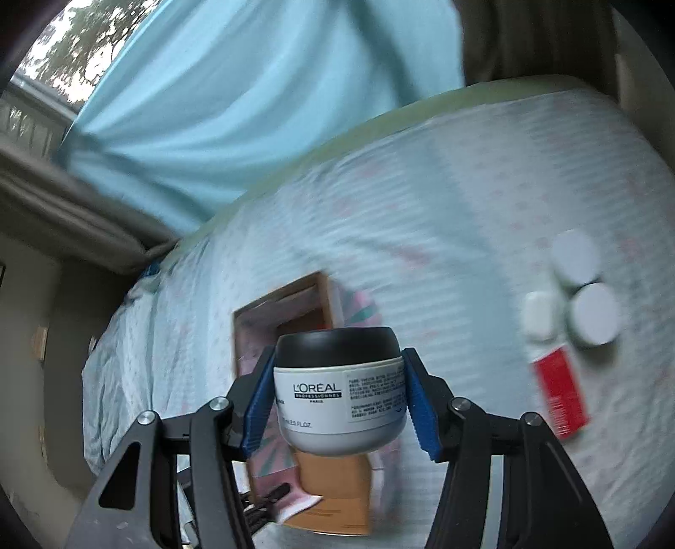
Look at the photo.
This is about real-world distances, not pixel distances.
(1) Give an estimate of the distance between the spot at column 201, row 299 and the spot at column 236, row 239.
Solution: The straight-line distance between the spot at column 201, row 299 and the spot at column 236, row 239 is 18.1 cm.
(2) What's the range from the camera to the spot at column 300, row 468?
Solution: In camera coordinates, the spot at column 300, row 468 has a depth of 33.3 cm.
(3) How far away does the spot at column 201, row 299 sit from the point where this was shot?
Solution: From the viewpoint of this photo, the spot at column 201, row 299 is 59.8 cm away.
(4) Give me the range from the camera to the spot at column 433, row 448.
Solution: Judging by eye, the spot at column 433, row 448 is 6.1 cm from the camera.
